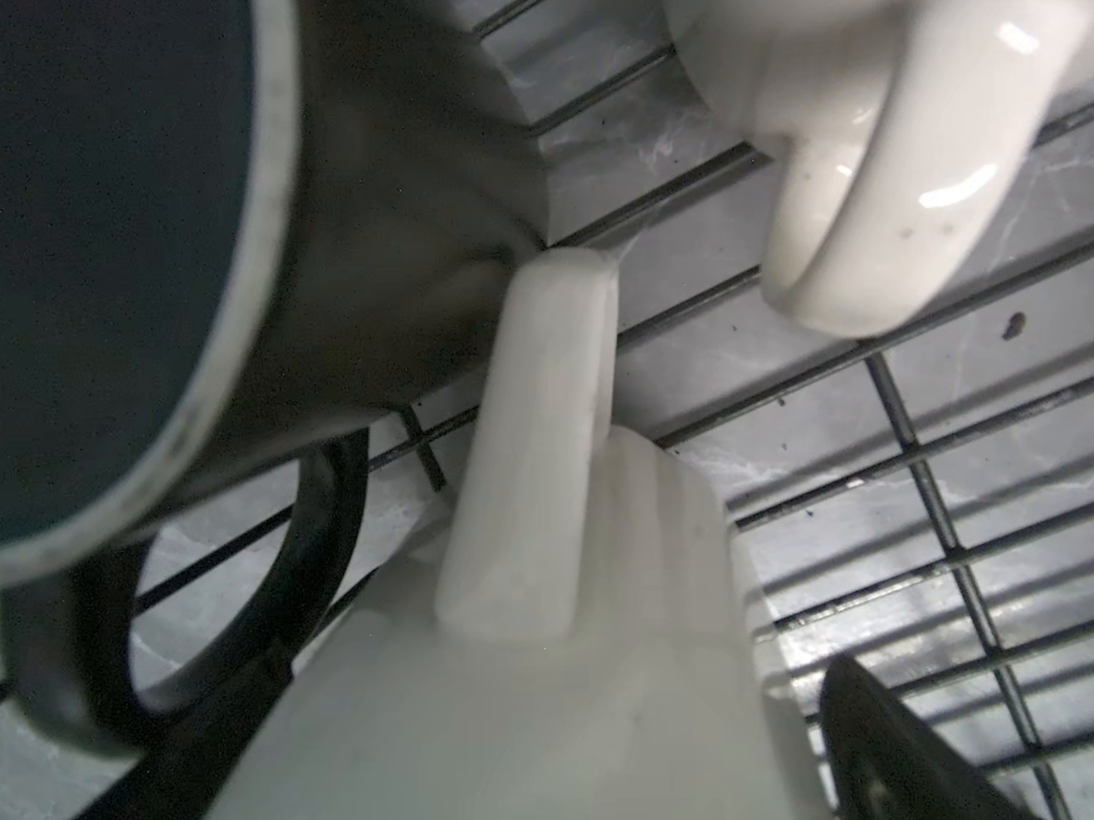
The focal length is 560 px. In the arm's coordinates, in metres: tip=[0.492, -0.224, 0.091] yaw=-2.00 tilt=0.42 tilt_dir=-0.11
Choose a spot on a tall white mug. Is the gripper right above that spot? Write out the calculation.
Tall white mug: pixel (891, 7)
Spot straight below the gripper: (586, 538)
Offset right in the image ≈ 0.041 m
Offset up in the image ≈ 0.089 m
Image right, in the arm's axes = (cos(yaw), sin(yaw)) = (cos(-2.00), sin(-2.00)) = (-0.416, -0.909)
Image up, in the arm's axes = (-sin(yaw), cos(yaw)) = (0.909, -0.416)
Move = offset right · image right + offset up · image up = 0.041 · (-0.416, -0.909) + 0.089 · (0.909, -0.416) = (0.064, -0.074) m
New position = tip + move = (0.492, -0.224) + (0.064, -0.074) = (0.556, -0.298) m
Distance to move = √(0.064² + (-0.074)²) = 0.098 m
Lined up (within 0.02 m)? 0.098 ≥ 0.02, so no
